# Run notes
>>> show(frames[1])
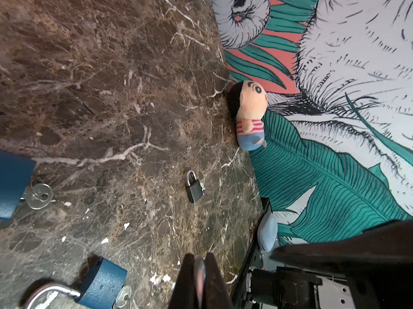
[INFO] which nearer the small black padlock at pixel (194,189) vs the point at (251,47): the small black padlock at pixel (194,189)
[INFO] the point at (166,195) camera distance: 11 inches
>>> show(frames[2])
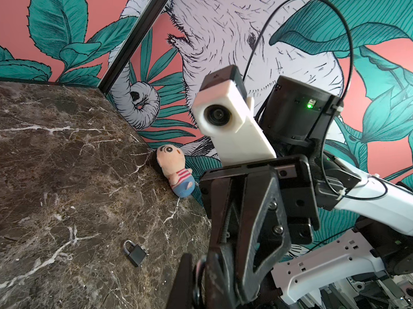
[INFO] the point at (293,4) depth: 22 inches
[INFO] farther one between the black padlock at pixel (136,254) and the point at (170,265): the point at (170,265)
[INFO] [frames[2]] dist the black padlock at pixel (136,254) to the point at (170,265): 4 inches
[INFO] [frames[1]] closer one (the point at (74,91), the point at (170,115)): the point at (74,91)
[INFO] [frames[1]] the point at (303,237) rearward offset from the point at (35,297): 22 inches
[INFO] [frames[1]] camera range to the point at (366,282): 5 inches
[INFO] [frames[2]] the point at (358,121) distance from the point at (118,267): 29 inches
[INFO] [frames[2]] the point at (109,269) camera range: 13 inches
